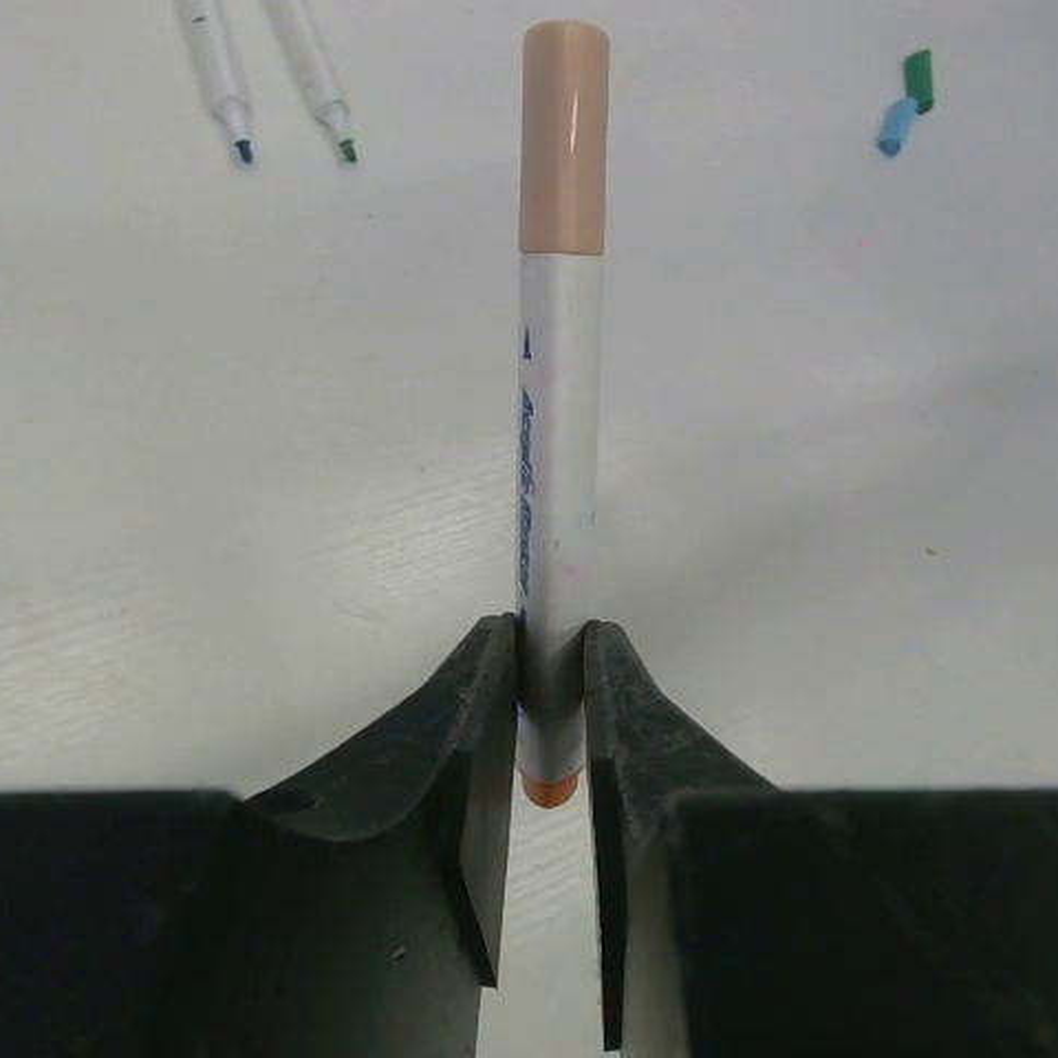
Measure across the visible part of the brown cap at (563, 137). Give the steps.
Physical size ≈ 1.2 cm
Endpoints: (523, 137), (605, 139)
Size in pixels = √((605 − 523)² + (139 − 137)²) = 82 px
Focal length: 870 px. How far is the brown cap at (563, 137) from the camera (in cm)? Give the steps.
Distance from the camera = focal length × physical size ÷ size in pixels = 870 × 1.2 ÷ 82 = 12.7 cm
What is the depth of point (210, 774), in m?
0.260
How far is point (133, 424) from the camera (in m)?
0.269
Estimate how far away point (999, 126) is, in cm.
47.6
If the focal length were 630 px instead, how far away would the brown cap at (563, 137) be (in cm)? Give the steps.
Distance from the camera = focal length × physical size ÷ size in pixels = 630 × 1.2 ÷ 82 = 9.2 cm
